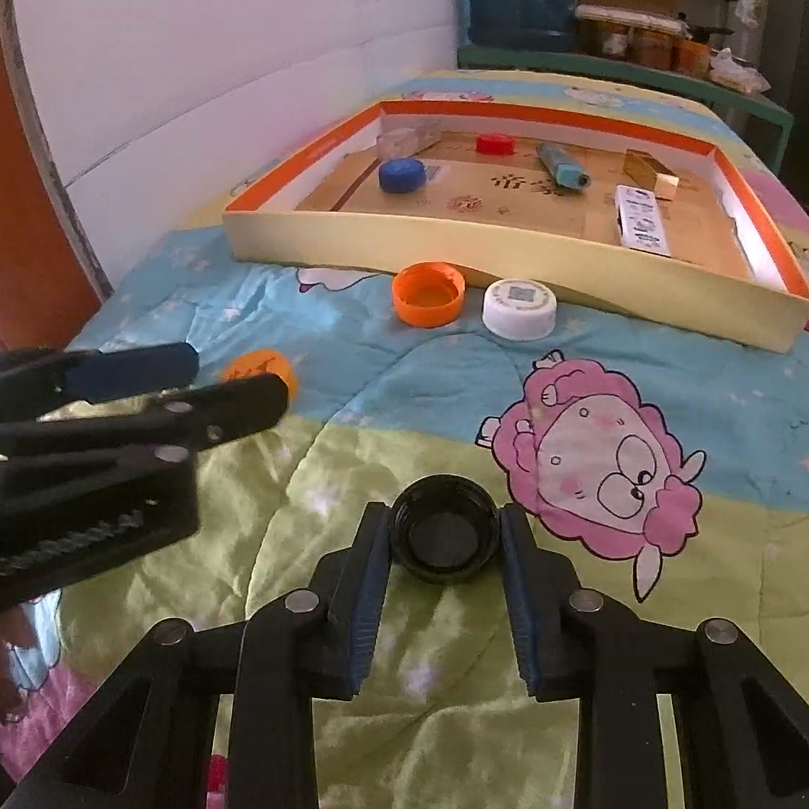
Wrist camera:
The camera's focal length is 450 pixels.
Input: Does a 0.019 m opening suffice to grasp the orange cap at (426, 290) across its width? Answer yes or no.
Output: No.
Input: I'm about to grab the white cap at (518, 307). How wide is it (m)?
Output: It's about 0.029 m across.
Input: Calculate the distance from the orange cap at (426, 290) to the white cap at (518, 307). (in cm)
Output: About 4.7 cm apart.
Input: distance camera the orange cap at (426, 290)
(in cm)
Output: It's 19.6 cm away.
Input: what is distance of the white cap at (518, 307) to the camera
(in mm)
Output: 171 mm, roughly.
